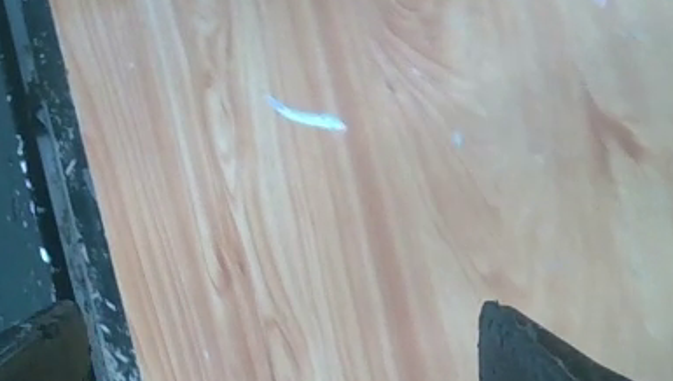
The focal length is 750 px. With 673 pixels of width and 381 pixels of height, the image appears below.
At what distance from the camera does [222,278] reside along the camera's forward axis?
280 mm

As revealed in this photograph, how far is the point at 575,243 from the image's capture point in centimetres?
21.2

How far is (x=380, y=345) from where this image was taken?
246mm

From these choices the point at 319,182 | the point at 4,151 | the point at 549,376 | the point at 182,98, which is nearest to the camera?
the point at 549,376

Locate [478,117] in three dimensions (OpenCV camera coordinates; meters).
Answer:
(0.042, -0.021, 0.226)

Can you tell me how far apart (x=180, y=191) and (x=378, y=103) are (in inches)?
3.59

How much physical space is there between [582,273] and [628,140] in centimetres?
3.8

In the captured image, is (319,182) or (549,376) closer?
(549,376)

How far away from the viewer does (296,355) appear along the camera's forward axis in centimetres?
26.3

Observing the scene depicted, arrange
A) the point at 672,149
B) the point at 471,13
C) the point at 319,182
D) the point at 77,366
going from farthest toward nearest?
the point at 319,182 > the point at 471,13 > the point at 672,149 > the point at 77,366

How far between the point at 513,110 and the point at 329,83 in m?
0.06

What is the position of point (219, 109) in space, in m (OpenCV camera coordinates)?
(-0.044, -0.030, 0.278)

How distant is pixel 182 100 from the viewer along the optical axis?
287 mm

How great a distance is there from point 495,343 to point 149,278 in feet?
0.66

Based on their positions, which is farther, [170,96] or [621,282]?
[170,96]

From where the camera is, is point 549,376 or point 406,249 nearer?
point 549,376

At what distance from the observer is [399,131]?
0.24 meters

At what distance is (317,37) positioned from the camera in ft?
0.83

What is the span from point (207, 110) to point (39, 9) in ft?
0.37

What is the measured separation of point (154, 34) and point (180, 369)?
133 millimetres

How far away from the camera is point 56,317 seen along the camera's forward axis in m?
0.13

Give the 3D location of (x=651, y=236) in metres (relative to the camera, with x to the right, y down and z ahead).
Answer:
(0.083, 0.013, 0.202)

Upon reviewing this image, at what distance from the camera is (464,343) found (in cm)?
23.0
